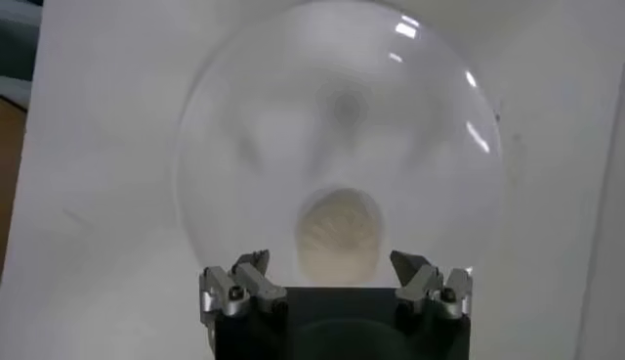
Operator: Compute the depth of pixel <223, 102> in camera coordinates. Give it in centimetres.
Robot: I'd estimate 28.9 cm.
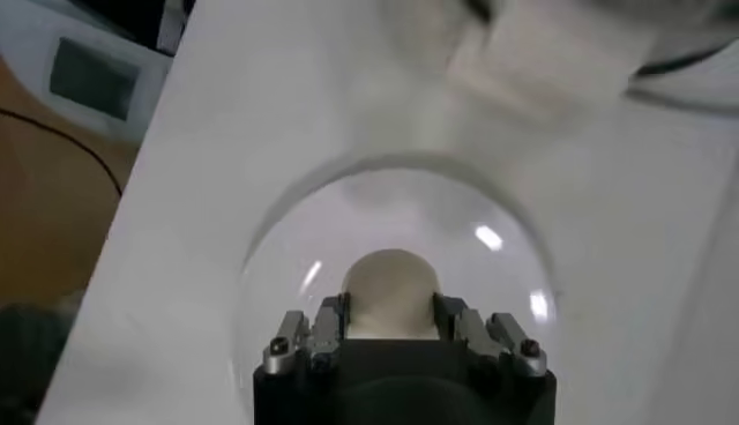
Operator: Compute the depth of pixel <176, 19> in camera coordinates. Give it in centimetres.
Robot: I'd estimate 79.1 cm.
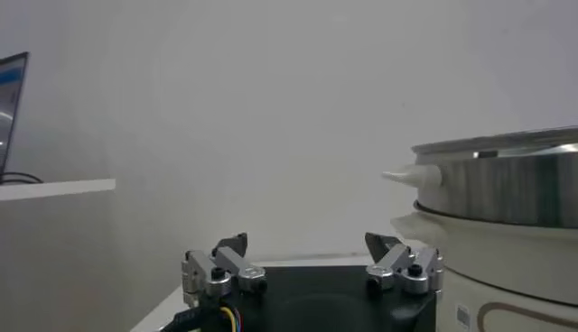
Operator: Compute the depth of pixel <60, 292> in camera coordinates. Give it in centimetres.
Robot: I'd estimate 73.0 cm.
